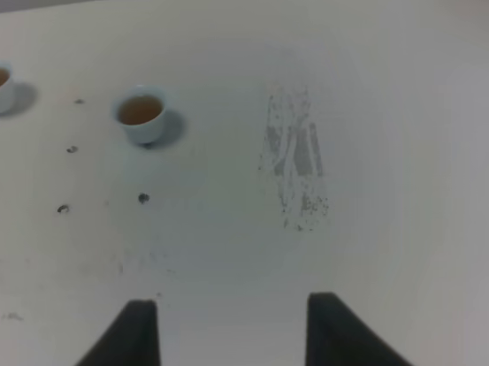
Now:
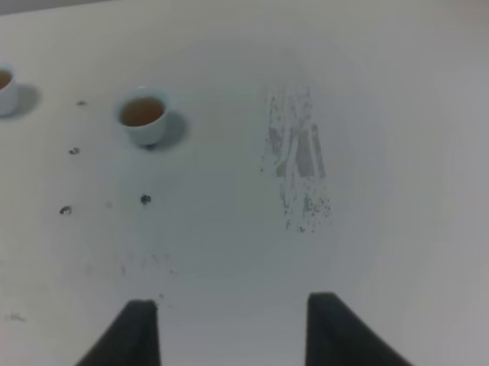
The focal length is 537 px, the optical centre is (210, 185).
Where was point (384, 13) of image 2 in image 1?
[382, 11]
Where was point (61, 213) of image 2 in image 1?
[58, 212]
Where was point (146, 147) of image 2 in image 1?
[143, 145]
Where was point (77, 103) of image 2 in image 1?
[74, 102]
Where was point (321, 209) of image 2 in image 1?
[319, 207]
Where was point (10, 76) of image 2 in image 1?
[7, 74]
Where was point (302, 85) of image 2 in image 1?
[301, 83]
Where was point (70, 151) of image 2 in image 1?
[67, 150]
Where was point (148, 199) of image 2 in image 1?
[146, 198]
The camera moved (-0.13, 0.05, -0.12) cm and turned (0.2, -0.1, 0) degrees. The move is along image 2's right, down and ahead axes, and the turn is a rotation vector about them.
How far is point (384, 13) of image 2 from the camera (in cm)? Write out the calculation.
In image 1: (382, 11)
Lens distortion: small
With the camera's turn undone = (382, 11) rotated by (-0.2, 0.1, 0) degrees = (383, 13)
Disparity in x = 383 - 384 = -1 px, too small to triangulate
Depth by eye: about 62.5 cm
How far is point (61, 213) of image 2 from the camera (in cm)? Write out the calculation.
In image 1: (58, 212)
Lens distortion: small
With the camera's turn undone = (58, 212) rotated by (-0.2, 0.1, 0) degrees = (59, 214)
Disparity in x = 59 - 61 = -2 px, too small to triangulate
Depth by eye: about 49.2 cm
